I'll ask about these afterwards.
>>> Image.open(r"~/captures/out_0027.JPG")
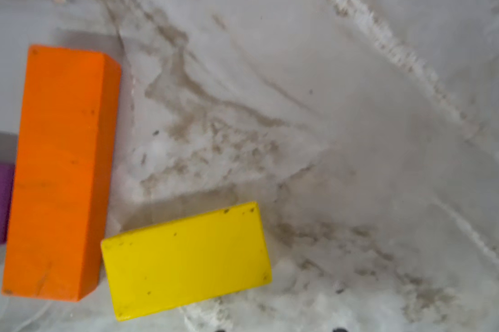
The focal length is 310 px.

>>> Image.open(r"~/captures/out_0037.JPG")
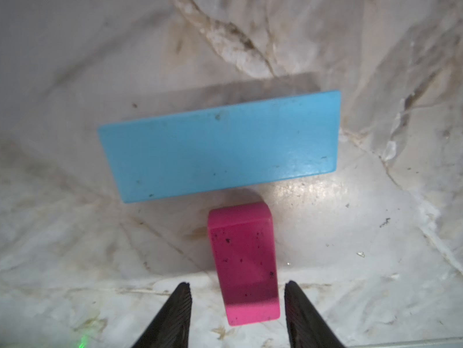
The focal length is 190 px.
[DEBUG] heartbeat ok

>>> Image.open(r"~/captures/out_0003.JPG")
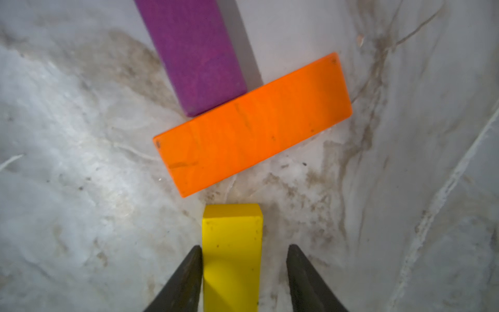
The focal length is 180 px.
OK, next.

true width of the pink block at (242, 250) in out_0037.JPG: 3 cm.
